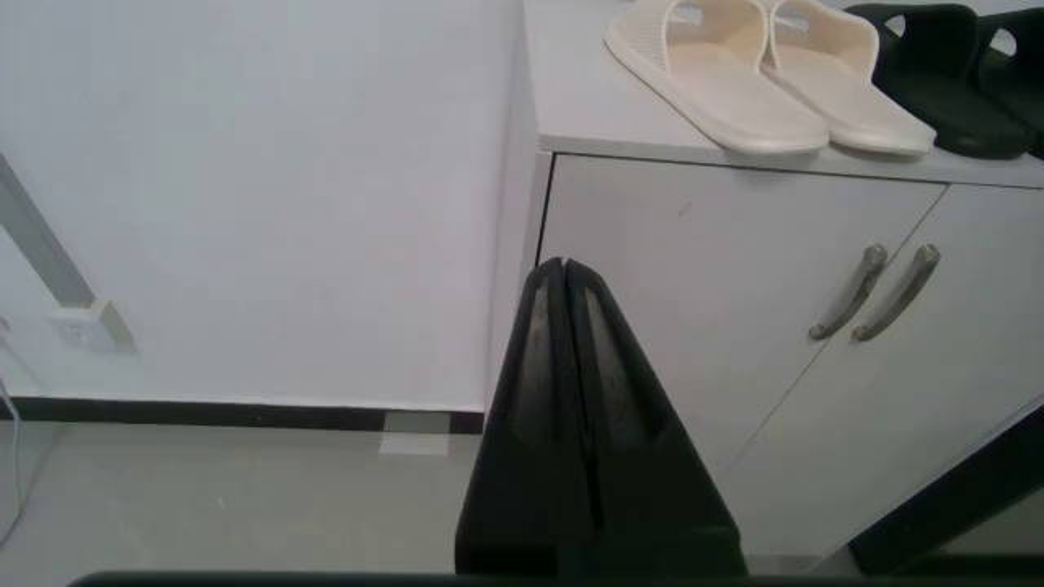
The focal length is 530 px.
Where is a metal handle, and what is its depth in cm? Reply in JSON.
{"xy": [925, 258], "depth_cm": 36.9}
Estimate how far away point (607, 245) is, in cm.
35.1
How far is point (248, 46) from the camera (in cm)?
54.1
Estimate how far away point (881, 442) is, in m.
0.562
